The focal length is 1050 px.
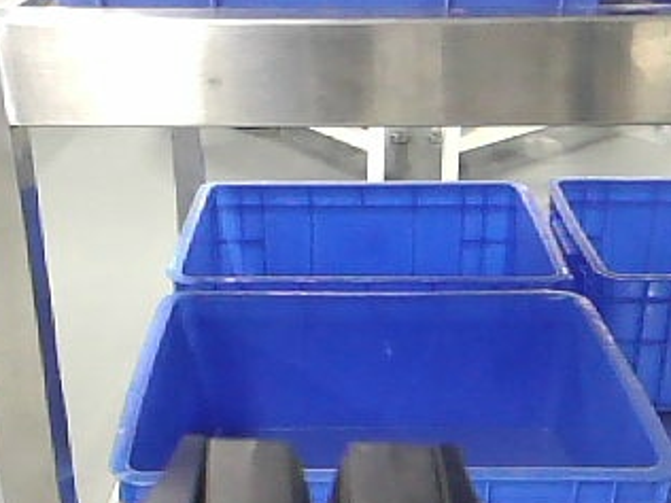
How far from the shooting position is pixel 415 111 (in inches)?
23.45

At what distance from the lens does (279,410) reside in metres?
1.03

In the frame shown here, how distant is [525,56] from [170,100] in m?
0.20

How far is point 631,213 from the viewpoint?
1.27 m

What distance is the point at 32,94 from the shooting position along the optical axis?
585 mm

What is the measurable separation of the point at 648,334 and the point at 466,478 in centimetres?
96.2

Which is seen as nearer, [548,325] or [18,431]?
[18,431]

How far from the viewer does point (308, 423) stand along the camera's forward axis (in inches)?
40.63

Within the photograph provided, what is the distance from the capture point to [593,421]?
0.92m

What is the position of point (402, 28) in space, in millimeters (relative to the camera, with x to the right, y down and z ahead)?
(36, -121, 577)

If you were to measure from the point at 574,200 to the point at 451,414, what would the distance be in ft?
1.20

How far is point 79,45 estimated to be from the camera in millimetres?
575

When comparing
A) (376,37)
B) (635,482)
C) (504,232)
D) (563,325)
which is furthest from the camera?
(504,232)

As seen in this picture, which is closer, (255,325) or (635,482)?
(635,482)

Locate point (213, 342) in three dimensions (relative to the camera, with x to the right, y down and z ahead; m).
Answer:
(-0.118, 0.088, 1.005)

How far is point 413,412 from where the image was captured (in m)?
1.02

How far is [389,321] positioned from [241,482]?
88.3 cm

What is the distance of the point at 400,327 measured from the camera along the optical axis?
98.6 cm

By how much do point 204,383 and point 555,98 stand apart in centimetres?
53.4

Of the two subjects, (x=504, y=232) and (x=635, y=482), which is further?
(x=504, y=232)

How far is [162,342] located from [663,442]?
42.2cm

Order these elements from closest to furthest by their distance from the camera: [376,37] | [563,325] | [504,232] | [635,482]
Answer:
[376,37] < [635,482] < [563,325] < [504,232]

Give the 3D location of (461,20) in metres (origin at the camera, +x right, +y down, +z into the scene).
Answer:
(0.068, -0.126, 0.585)
